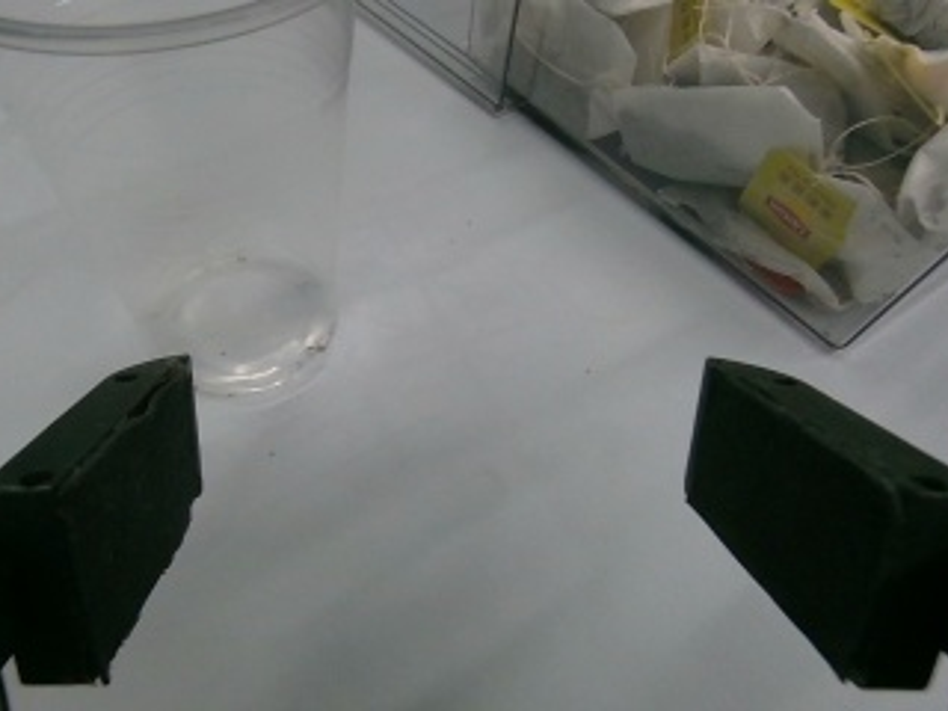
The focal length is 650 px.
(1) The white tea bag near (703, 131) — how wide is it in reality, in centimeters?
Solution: Around 2.5 cm
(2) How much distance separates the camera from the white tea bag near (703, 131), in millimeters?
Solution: Around 170 mm
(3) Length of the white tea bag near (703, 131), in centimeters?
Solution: Around 5.5 cm
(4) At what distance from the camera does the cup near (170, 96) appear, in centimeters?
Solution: Around 8.5 cm
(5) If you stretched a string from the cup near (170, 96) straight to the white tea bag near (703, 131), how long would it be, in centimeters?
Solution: Around 14.4 cm
